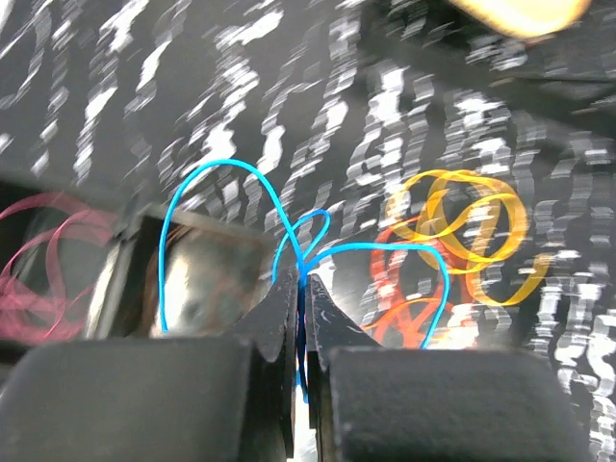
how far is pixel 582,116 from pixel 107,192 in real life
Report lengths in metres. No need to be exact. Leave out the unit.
0.55

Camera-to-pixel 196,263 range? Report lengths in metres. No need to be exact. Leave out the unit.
0.37

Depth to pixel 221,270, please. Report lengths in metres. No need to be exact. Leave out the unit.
0.37

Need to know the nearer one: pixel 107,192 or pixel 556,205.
pixel 107,192

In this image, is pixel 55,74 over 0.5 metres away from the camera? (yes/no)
no

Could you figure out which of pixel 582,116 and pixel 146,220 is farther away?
pixel 582,116

